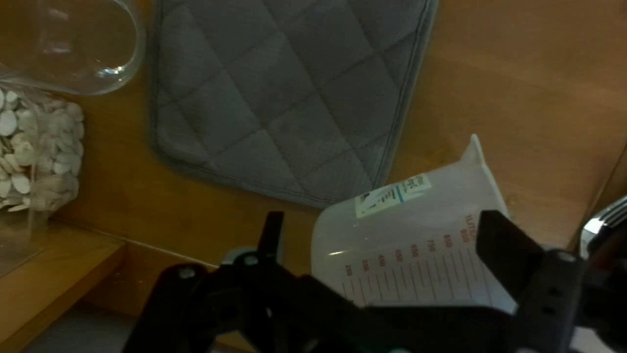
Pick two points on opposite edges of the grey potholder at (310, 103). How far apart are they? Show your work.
True size ≈ 21.0 cm
Edge pixels: (152, 103), (408, 103)
Size in pixels = 408 − 152 = 256 px
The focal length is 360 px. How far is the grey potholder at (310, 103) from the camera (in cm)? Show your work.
Depth = focal length × true size / size in pixels = 360 × 21.0 / 256 = 29.5 cm
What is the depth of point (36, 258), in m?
0.29
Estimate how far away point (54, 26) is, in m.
0.28
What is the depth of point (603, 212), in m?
0.29
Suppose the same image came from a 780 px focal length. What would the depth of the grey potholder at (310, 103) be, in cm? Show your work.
Depth = focal length × true size / size in pixels = 780 × 21.0 / 256 = 64.0 cm
